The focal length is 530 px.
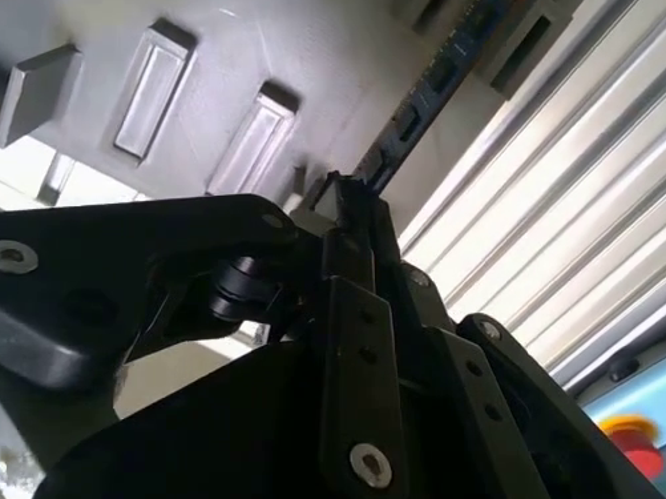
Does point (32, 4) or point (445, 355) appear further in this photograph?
point (32, 4)

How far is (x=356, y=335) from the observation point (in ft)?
0.28

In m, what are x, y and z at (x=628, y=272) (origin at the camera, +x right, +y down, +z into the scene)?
(0.152, 0.012, 0.269)

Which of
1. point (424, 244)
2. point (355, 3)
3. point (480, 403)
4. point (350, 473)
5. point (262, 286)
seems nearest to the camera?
point (350, 473)

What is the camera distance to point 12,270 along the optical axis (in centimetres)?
7.1

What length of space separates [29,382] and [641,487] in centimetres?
9.4

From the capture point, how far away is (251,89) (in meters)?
0.21

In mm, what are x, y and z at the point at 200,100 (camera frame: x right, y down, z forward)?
(-55, -62, 218)

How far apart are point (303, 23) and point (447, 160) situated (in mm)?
84

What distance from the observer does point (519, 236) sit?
0.26 m

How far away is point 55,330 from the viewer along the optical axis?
0.07 metres

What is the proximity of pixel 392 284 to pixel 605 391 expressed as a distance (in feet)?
0.72

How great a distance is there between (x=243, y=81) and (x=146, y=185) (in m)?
0.07

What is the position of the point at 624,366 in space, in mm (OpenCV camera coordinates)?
(160, 64, 288)

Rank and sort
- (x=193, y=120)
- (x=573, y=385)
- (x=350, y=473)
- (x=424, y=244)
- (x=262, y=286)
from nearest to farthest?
(x=350, y=473)
(x=262, y=286)
(x=193, y=120)
(x=424, y=244)
(x=573, y=385)

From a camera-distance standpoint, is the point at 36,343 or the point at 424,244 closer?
the point at 36,343

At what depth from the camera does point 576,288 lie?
275 millimetres

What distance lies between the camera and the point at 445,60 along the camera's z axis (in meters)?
0.16

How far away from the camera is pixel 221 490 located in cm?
6.1

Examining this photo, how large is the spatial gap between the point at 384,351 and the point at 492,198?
0.592ft

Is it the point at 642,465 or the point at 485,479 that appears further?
the point at 642,465

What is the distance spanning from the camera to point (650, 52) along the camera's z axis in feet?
0.69

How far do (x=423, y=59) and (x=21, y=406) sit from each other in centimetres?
18.7
